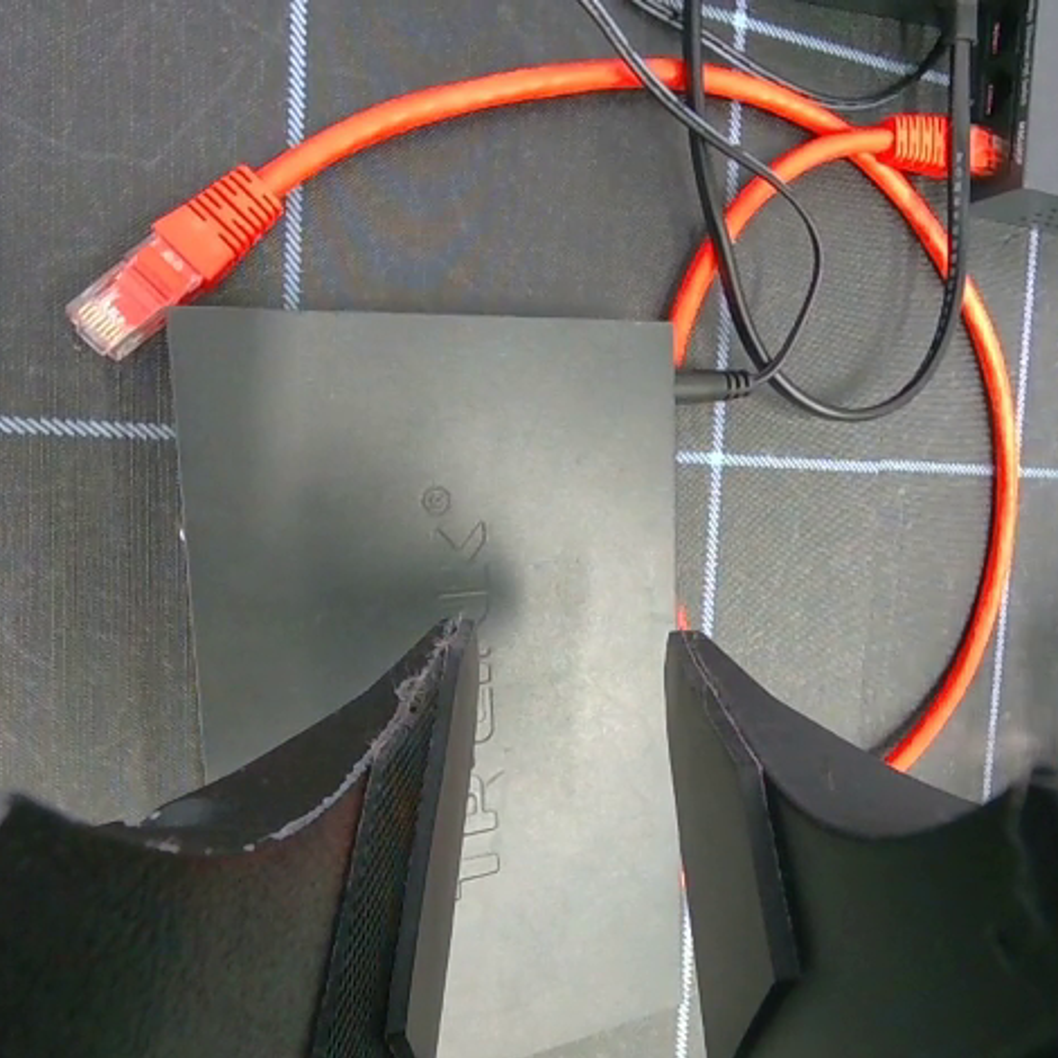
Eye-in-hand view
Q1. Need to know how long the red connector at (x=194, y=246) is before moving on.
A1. 4.4 cm

